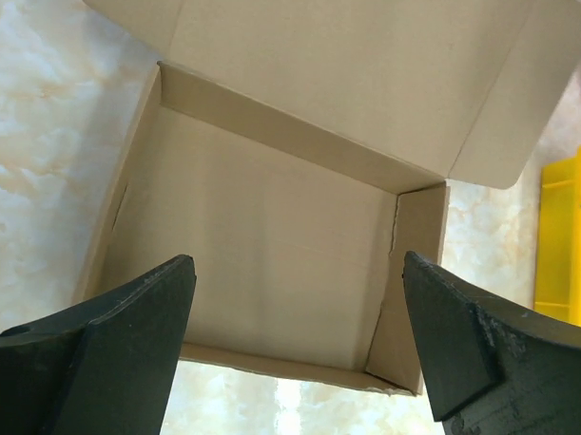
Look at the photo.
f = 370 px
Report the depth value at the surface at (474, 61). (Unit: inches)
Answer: ~11.5 in.
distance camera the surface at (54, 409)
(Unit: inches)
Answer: ~2.7 in.
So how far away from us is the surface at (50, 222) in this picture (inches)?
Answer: ~10.3 in.
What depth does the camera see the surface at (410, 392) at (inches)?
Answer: ~11.6 in.
